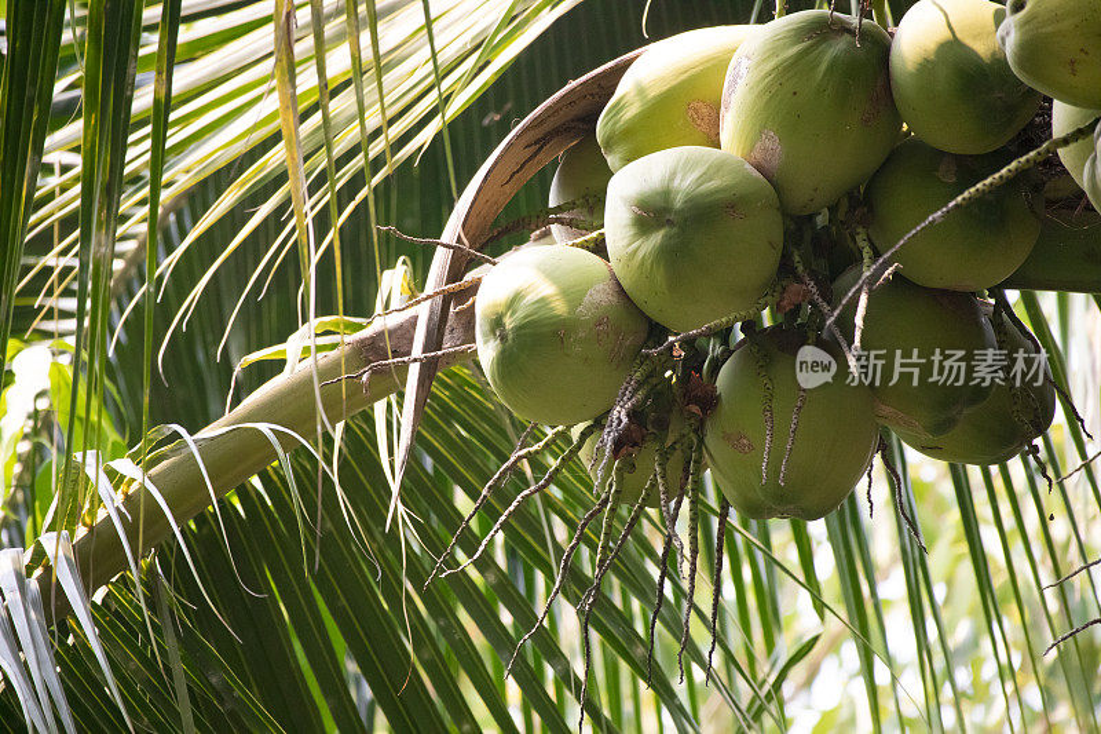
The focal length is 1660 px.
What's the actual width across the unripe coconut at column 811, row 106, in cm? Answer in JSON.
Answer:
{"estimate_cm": 19}
